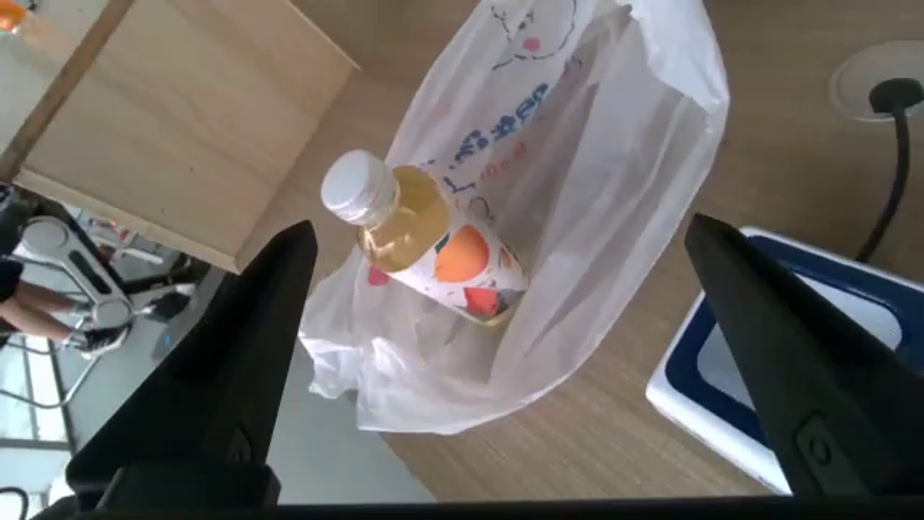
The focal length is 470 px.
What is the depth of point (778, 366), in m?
0.087
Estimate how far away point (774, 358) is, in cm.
8.9
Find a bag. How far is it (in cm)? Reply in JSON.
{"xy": [607, 172], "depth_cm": 35.9}
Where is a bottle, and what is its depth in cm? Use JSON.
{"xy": [426, 237], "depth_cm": 28.3}
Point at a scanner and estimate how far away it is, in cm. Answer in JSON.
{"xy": [751, 377], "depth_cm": 9.7}
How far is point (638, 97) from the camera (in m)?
0.354
